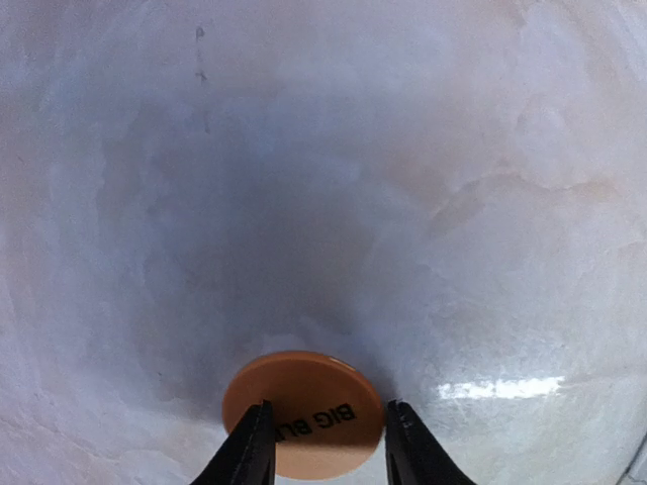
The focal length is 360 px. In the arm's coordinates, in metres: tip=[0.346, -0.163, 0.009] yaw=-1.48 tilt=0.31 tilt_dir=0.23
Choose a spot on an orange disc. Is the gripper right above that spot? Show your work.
Orange disc: at (329, 409)
Where the gripper would land: (328, 419)
Error right in the image ≈ -0.001 m
Error up in the image ≈ 0.005 m
Image right, in the arm's axes = (cos(yaw), sin(yaw)) = (cos(-1.48), sin(-1.48)) = (0.091, -0.996)
Image up, in the arm's axes = (-sin(yaw), cos(yaw)) = (0.996, 0.091)
Move = error right · image right + error up · image up = -0.001 · (0.091, -0.996) + 0.005 · (0.996, 0.091) = (0.005, 0.001) m
New position = tip + move = (0.346, -0.163) + (0.005, 0.001) = (0.351, -0.162) m
Length of the move = √(0.005² + 0.001²) = 0.005 m
Lined up (within 0.02 m)? 0.005 < 0.02, so yes
